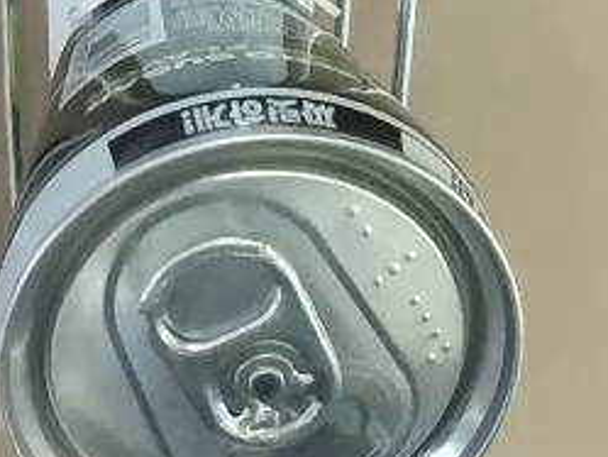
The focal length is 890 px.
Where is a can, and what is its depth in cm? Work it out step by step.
Location: (257, 304)
Edge pixels: (18, 217), (518, 360)
Size in the image = √((518 - 18)² + (360 - 217)²) = 520 px
Real size ≈ 5.4 cm
Depth = focal length · real size / size in the image = 890 · 5.4 / 520 = 9.2 cm
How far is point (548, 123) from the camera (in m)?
0.23
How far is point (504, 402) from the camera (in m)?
0.09
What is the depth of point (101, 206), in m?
0.08
